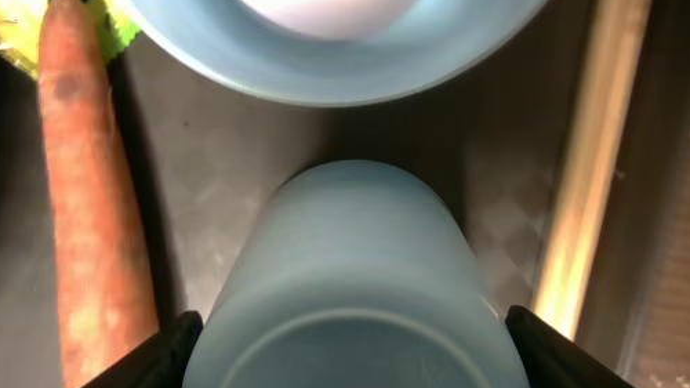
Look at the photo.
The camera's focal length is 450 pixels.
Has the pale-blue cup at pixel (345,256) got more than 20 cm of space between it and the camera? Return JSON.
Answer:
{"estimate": false}
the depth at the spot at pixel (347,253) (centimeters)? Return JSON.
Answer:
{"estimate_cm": 7.0}
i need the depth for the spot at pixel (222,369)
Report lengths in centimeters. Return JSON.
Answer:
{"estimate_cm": 6.4}
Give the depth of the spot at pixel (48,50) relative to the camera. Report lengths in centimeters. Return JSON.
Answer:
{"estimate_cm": 13.0}
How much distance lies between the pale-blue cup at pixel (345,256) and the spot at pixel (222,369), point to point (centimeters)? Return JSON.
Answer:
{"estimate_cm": 2.4}
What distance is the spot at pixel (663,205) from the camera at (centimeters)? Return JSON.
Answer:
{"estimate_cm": 15.4}
